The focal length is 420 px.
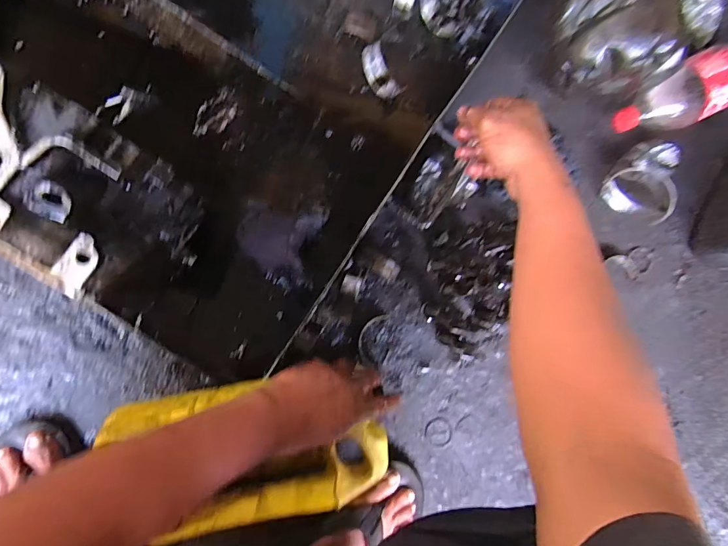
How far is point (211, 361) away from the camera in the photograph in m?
0.533

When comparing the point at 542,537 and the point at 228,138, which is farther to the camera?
the point at 228,138

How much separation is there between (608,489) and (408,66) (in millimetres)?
556

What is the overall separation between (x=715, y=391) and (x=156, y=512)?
0.784m

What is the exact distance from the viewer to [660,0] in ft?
1.630

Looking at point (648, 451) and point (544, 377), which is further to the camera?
point (544, 377)

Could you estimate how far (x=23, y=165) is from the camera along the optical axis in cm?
31.2

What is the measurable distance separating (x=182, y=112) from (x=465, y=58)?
39.9cm

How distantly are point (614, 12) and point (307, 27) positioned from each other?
386 millimetres

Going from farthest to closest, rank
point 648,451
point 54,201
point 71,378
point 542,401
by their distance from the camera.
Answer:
point 71,378
point 54,201
point 542,401
point 648,451

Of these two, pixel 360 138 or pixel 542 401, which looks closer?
pixel 542 401

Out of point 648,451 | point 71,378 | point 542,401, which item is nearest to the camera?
point 648,451

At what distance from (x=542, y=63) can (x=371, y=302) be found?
424 millimetres

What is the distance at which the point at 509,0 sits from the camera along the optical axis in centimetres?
59.7

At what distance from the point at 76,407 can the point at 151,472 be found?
353mm

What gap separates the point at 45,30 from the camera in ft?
1.742

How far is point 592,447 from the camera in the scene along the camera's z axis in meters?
0.234

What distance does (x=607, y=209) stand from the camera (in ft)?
2.050

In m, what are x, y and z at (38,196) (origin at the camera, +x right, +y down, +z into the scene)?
(-0.239, -0.056, 0.318)

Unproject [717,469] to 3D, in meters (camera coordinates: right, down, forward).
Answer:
(0.559, 0.310, 0.642)

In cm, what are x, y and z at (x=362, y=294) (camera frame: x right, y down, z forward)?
(-0.1, 3.0, 58.1)

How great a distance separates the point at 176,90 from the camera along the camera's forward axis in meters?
0.549

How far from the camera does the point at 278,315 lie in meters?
0.550
